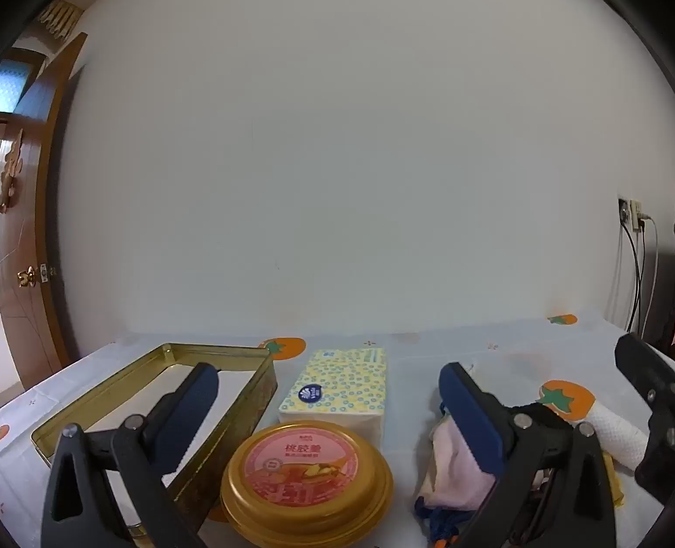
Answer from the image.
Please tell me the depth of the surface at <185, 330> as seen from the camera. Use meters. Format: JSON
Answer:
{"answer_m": 0.523}
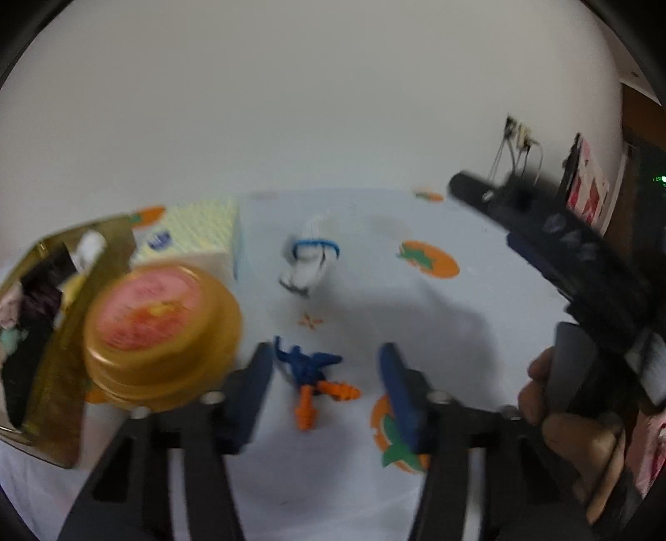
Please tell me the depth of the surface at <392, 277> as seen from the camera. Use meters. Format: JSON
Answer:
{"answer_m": 0.268}
